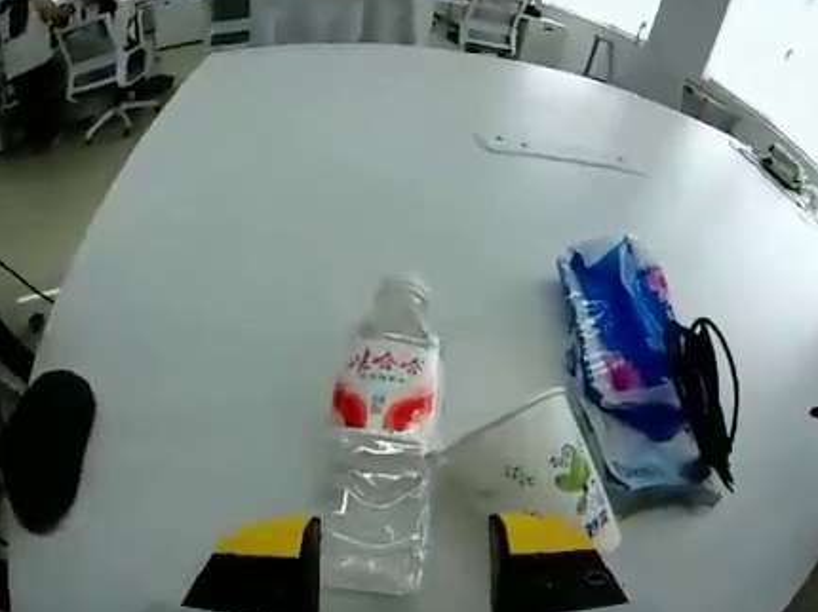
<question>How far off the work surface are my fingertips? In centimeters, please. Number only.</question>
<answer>7.6</answer>
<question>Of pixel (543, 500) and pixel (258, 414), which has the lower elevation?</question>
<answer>pixel (258, 414)</answer>
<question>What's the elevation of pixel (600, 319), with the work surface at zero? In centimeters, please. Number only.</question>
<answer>2.3</answer>
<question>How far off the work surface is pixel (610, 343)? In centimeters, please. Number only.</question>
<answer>2.2</answer>
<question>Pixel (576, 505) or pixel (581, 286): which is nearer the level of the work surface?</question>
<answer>pixel (581, 286)</answer>
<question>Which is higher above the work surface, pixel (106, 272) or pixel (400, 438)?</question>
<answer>pixel (400, 438)</answer>
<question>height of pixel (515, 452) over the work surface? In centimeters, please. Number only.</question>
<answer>6.1</answer>
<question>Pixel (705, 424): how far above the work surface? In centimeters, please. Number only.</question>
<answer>4.5</answer>
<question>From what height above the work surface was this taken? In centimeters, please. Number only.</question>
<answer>20.5</answer>
